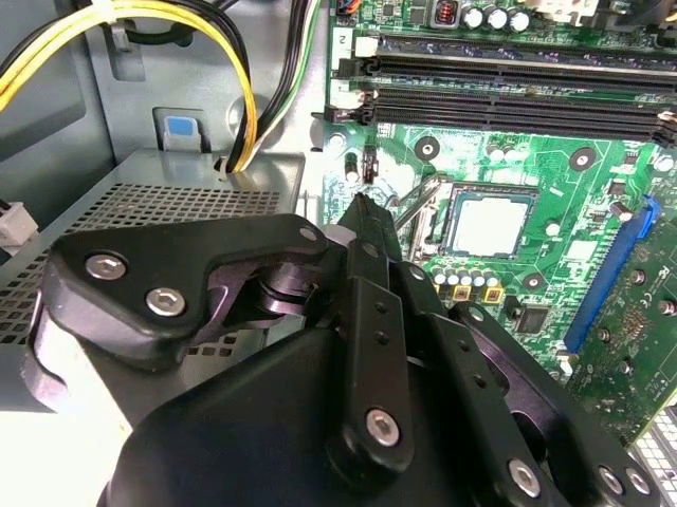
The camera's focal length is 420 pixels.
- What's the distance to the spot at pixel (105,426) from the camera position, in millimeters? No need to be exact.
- Maybe 64 mm.
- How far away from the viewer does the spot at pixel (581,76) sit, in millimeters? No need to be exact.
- The depth is 173 mm.
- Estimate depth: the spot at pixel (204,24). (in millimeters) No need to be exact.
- The camera is 127 mm from the spot at pixel (204,24).
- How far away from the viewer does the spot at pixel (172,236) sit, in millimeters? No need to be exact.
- About 89 mm.
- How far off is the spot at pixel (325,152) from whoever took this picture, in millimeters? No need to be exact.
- 203 mm or so.
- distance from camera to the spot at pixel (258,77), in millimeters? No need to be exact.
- Around 193 mm.
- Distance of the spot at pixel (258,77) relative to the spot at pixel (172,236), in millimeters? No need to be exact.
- They're about 130 mm apart.
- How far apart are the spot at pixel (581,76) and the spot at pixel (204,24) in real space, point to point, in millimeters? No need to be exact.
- Around 150 mm.
